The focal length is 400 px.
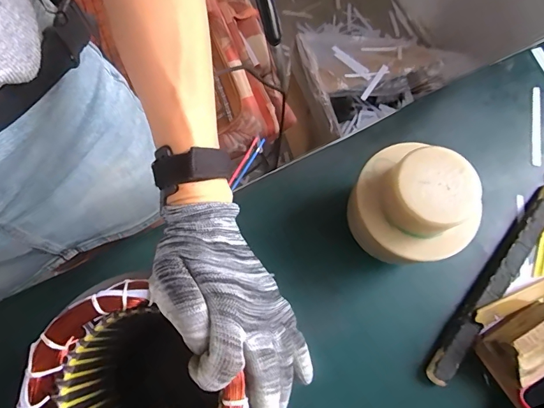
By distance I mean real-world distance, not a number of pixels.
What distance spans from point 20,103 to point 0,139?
0.03m

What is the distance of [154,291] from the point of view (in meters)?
0.25

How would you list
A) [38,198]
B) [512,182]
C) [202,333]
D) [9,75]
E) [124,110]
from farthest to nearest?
[512,182], [124,110], [38,198], [9,75], [202,333]

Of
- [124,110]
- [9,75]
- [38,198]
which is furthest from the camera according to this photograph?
[124,110]

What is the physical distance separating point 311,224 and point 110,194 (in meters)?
0.25

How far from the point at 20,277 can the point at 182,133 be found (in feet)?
1.27

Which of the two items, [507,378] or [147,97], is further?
[507,378]

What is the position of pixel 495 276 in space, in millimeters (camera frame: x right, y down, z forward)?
(236, 78, 436)

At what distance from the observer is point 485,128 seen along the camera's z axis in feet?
1.68

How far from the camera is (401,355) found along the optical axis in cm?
42.1

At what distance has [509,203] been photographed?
48.1 centimetres

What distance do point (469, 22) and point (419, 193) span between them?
118.9 centimetres

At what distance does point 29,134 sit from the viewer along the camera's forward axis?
332mm

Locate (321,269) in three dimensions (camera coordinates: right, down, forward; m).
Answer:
(0.054, 0.072, 0.442)

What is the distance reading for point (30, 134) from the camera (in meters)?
0.33

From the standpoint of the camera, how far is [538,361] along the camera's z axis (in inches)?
15.14

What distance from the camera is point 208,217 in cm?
28.2

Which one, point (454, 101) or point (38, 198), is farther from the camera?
point (454, 101)

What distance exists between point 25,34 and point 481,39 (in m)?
1.31

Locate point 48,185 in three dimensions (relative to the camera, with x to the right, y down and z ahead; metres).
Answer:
(-0.225, -0.018, 0.385)

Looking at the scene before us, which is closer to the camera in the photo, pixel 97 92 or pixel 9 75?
pixel 9 75

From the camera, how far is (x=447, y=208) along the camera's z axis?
334 mm

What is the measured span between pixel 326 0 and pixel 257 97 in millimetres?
858
